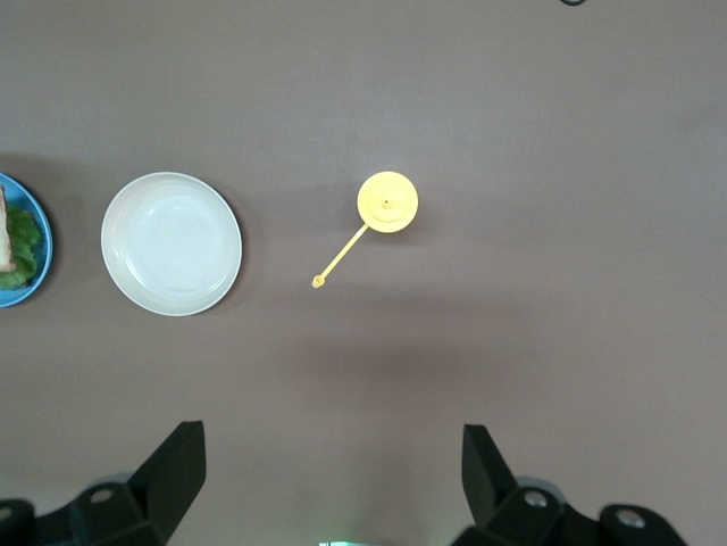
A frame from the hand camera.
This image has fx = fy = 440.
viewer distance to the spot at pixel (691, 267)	23.7 inches
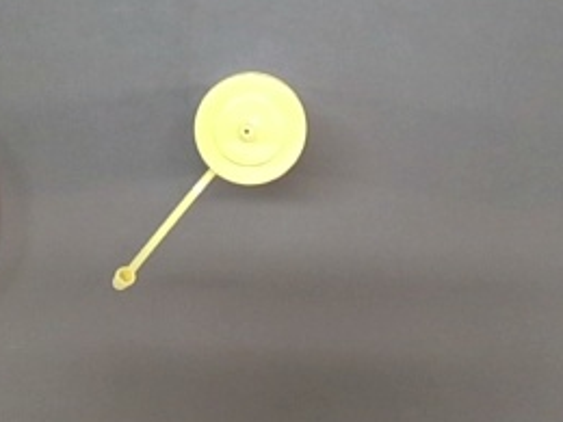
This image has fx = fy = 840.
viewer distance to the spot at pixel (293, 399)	25.5 inches
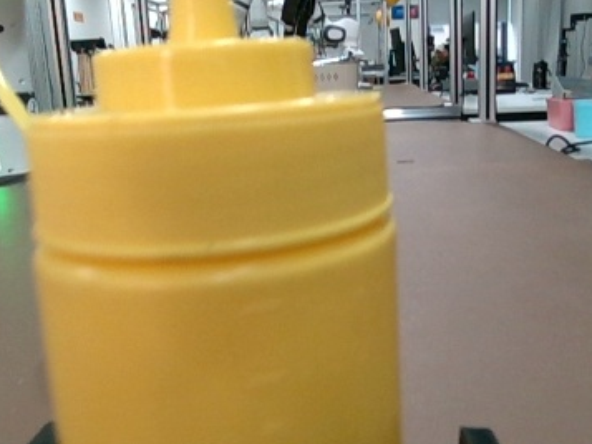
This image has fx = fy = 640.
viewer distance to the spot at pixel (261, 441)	3.7 inches
